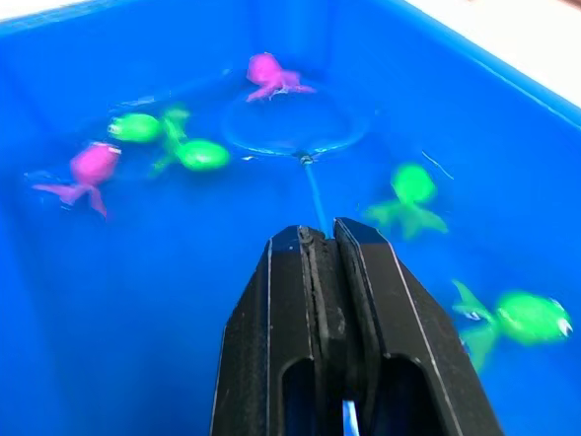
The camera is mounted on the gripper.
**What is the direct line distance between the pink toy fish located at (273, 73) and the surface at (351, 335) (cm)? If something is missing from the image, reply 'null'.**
The Euclidean distance from the pink toy fish located at (273, 73) to the surface at (351, 335) measures 19.5 centimetres.

